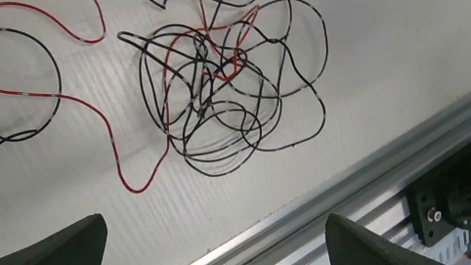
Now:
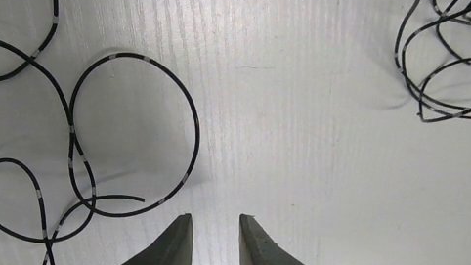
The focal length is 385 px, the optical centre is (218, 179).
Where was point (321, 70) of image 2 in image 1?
[137, 9]
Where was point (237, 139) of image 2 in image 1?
[96, 74]
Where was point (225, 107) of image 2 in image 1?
[75, 53]
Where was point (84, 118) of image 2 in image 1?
out of view
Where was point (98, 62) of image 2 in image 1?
out of view
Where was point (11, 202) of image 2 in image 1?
out of view
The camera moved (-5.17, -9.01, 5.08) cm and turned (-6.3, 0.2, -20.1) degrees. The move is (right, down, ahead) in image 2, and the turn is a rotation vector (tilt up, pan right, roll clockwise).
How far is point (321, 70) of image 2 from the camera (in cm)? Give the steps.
Same point in image 1: (137, 9)
Lens distortion: small
Without the rotation = (137, 9) rotated by (6.3, -0.2, 20.1) degrees = (206, -63)
Shift in y = -63 − 70 = -133 px
Pixels from centre = -63 − 179 = -242 px
Depth = (focal length × move down − pixels from centre × move ahead) / shift = (385 × (-9.01) − (-242) × 5.08) / (-133) = (-3468.85 − (-1229.36)) / (-133) = -2239.49 / (-133) = 16.8 cm
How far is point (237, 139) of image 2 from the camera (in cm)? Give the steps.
Same point in image 1: (96, 74)
Lens distortion: small
Without the rotation = (96, 74) rotated by (6.3, -0.2, 20.1) degrees = (142, -10)
Shift in y = -10 − 139 = -149 px
Pixels from centre = -10 − 179 = -189 px
Depth = (focal length × move down − pixels from centre × move ahead) / shift = (385 × (-9.01) − (-189) × 5.08) / (-149) = (-3468.85 − (-960.12)) / (-149) = -2508.73 / (-149) = 16.8 cm
